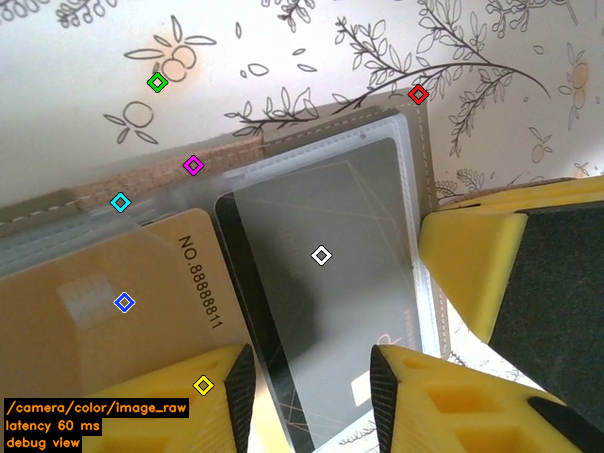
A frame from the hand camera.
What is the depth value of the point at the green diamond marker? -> approximately 8.1 cm
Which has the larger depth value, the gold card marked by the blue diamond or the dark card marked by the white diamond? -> the dark card
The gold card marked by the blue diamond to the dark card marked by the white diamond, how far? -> approximately 5.0 cm
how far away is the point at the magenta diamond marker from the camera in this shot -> approximately 8.8 cm
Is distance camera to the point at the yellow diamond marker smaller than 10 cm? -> yep
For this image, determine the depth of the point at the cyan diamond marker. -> approximately 8.1 cm
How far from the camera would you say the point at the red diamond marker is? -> approximately 11.9 cm
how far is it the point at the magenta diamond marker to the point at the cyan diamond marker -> approximately 1.8 cm
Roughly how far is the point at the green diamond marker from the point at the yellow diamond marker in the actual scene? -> approximately 6.5 cm
